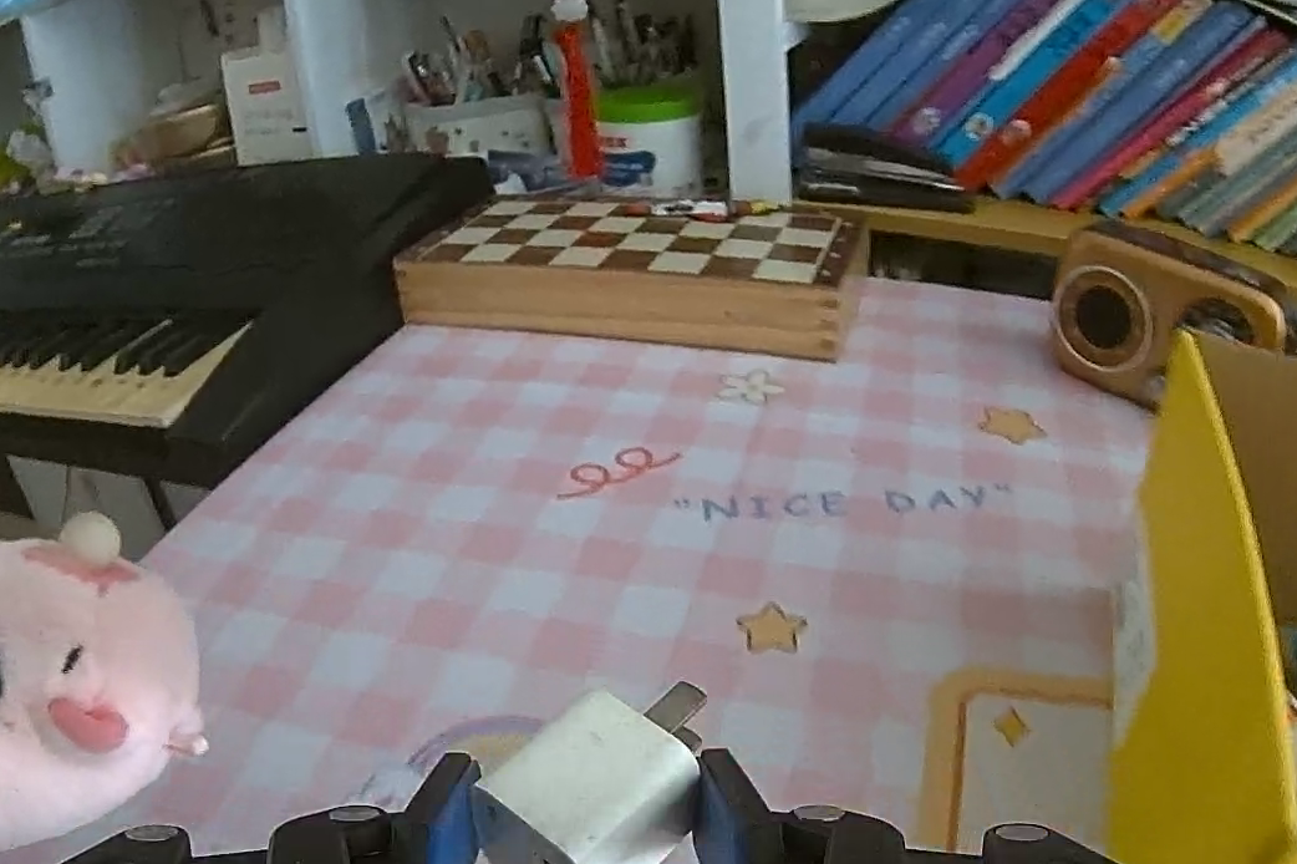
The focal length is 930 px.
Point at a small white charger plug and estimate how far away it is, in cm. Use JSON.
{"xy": [598, 798], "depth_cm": 11.8}
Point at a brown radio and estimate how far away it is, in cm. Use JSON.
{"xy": [1130, 286], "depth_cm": 41.2}
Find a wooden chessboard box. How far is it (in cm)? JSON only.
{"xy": [619, 270], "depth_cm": 51.9}
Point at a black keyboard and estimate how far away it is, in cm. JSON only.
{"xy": [154, 326], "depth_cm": 61.4}
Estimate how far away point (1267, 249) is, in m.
0.54
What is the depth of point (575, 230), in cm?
57.6
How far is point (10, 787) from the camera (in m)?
0.15
